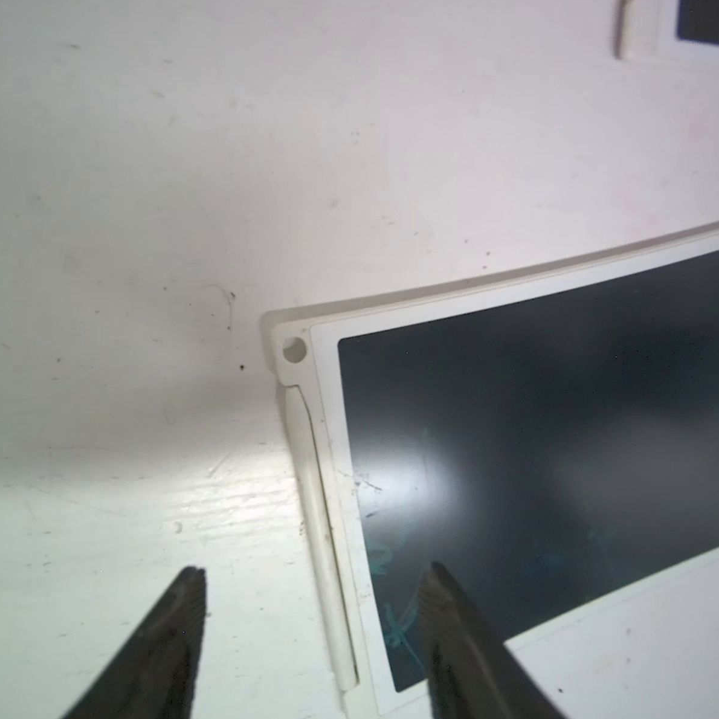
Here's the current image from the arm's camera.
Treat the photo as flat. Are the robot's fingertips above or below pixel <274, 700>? The robot's fingertips appear above pixel <274, 700> in the photo.
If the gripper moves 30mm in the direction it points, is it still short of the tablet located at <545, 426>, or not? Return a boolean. True
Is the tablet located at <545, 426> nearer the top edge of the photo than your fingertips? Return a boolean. True.
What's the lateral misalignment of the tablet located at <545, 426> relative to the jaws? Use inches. 3.8in to the right, approximately.
